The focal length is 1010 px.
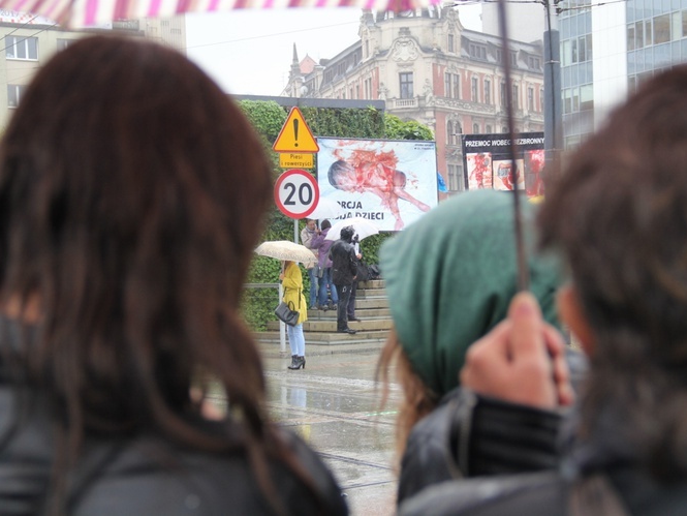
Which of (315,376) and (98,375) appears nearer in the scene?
(98,375)

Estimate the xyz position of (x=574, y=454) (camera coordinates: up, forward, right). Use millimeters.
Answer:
(-233, 1192, 274)

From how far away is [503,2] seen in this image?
1.64m

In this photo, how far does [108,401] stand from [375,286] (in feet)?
68.6

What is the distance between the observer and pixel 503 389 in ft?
4.67

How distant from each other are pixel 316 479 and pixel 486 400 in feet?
0.86

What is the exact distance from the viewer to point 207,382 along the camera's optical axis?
1.37 m

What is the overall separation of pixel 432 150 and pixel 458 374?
73.5 feet

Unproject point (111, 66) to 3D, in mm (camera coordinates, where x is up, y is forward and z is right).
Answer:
(270, 1432, -328)

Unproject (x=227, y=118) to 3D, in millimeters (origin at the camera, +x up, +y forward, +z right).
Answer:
(201, 1458, -167)

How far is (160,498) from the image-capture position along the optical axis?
50.5 inches

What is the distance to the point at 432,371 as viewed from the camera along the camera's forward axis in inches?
82.1

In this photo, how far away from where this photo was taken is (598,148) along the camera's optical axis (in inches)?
49.3

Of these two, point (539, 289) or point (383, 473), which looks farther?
point (383, 473)

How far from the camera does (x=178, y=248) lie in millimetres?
1349

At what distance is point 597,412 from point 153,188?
64cm

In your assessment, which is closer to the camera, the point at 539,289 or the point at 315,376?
the point at 539,289

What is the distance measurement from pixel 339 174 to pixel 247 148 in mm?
21262

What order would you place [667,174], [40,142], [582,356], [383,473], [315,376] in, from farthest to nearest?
[315,376] → [383,473] → [582,356] → [40,142] → [667,174]

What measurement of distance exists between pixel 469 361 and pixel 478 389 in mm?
42

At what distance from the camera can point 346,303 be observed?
61.3 ft

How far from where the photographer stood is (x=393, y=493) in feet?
21.3

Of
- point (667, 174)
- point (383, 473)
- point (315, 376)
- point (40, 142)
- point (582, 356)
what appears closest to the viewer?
point (667, 174)
